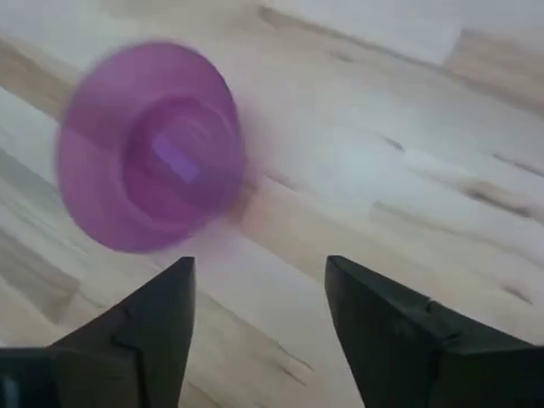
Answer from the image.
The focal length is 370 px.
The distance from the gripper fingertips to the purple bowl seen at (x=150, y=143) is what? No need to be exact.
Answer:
about 0.17 metres
